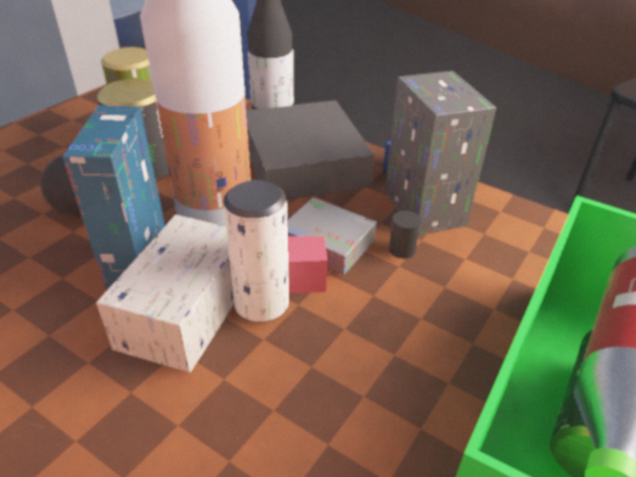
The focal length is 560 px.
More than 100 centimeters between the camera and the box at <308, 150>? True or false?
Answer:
False.
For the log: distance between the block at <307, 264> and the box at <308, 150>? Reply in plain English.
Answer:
The distance is about 20.3 centimeters.
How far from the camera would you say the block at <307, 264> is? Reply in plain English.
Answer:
I'd say 55.0 centimeters.
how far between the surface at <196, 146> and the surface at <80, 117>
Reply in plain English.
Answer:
Best guess: 38.3 centimeters.
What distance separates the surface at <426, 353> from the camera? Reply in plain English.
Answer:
Approximately 51.6 centimeters.
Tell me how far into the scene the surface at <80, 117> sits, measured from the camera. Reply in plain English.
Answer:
Looks like 85.4 centimeters.
